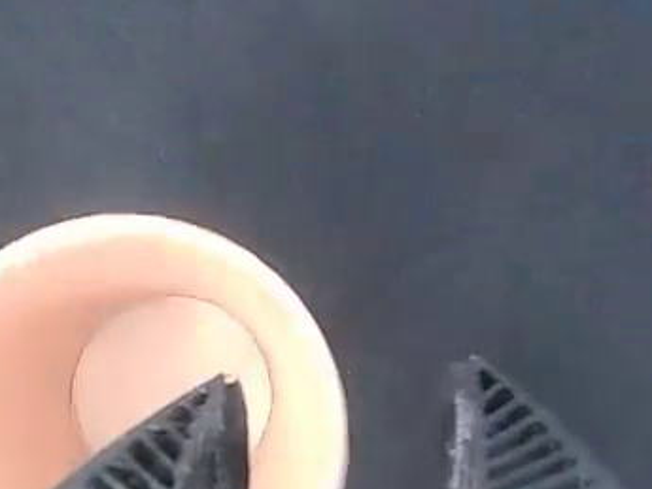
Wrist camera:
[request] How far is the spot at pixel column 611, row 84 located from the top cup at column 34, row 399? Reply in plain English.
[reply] About 0.181 meters apart.
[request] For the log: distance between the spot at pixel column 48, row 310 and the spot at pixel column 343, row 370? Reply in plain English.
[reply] Best guess: 0.092 meters.
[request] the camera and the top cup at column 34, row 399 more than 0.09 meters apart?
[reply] Yes.
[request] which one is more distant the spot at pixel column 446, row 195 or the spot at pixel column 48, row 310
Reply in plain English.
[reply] The farther one is the spot at pixel column 446, row 195.
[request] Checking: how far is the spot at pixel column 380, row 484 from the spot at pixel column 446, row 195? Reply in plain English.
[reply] It's about 0.086 meters.
